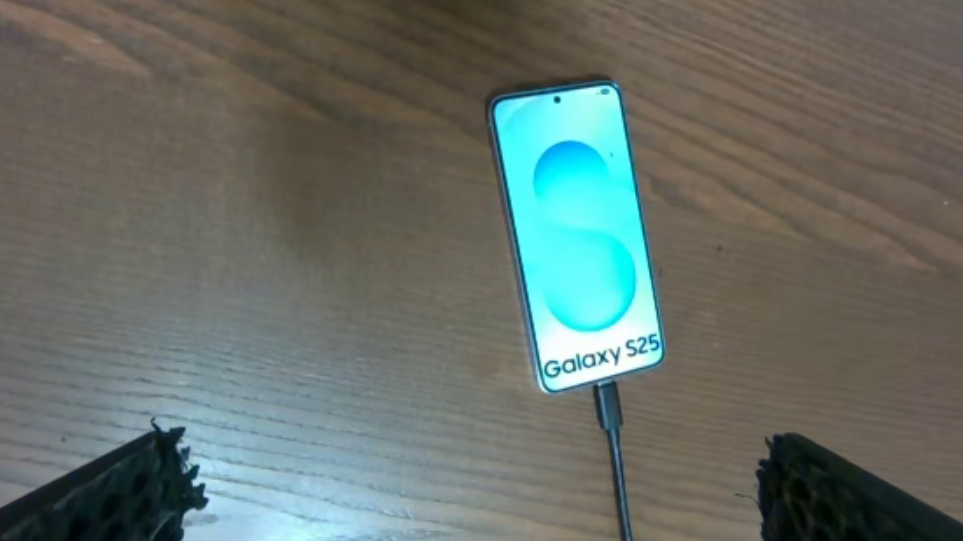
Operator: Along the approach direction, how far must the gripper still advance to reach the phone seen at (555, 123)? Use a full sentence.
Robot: Depth-wise, along the approach, the phone seen at (555, 123) lies in front of the fingers by 0.206 m.
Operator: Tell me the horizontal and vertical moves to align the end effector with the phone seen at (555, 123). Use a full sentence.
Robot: Aligning the claw with the phone seen at (555, 123) in the gripper's frame takes 0.045 m right and 0.015 m up.
